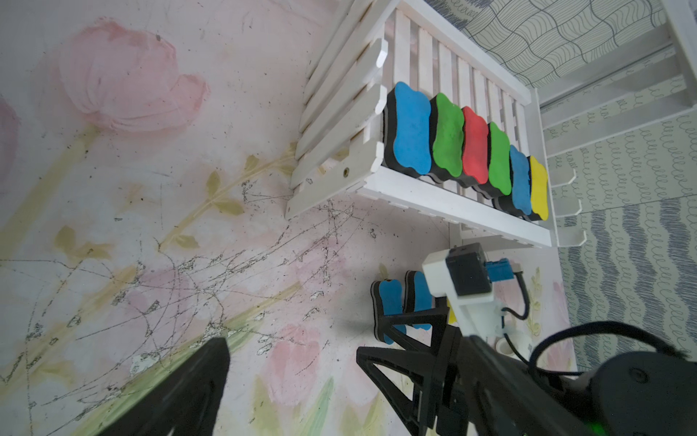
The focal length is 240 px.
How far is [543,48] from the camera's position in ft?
1.97

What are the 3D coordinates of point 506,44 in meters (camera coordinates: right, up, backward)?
(0.398, 0.384, -0.597)

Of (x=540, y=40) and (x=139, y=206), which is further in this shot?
(x=540, y=40)

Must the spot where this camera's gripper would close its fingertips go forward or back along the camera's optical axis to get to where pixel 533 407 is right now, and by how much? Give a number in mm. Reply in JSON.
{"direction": "back", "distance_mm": 33}

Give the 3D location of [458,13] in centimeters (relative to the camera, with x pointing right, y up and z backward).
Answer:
(25.1, 40.5, -53.3)

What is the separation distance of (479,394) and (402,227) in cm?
29.3

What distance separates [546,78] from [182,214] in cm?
92.6

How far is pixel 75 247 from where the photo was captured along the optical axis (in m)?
0.20

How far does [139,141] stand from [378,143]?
0.754 feet

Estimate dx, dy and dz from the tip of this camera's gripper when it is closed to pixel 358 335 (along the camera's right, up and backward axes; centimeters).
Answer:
(1.7, -9.2, -20.8)

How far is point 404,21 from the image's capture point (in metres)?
0.25

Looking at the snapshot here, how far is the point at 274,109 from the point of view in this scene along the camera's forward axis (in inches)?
11.93

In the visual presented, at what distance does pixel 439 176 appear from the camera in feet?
0.70

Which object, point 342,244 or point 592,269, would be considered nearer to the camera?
point 342,244

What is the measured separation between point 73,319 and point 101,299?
0.75 inches

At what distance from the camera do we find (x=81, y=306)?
191 mm

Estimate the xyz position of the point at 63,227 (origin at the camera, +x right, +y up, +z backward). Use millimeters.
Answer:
(-223, -12, -194)

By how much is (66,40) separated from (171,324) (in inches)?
9.94

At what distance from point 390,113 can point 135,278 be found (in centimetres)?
25.1

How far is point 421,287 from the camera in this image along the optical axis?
0.34 metres

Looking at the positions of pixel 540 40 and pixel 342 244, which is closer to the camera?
pixel 342 244

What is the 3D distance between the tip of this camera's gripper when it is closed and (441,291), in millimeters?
131

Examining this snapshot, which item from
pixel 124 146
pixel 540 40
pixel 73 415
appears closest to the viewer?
pixel 73 415

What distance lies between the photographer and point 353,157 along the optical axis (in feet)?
0.54

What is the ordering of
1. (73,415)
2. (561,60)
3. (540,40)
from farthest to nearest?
(561,60) → (540,40) → (73,415)

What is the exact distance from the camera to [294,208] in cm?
26.6

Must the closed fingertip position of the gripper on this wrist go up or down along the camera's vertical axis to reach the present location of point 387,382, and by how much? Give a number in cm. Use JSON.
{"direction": "down", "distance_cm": 9.9}
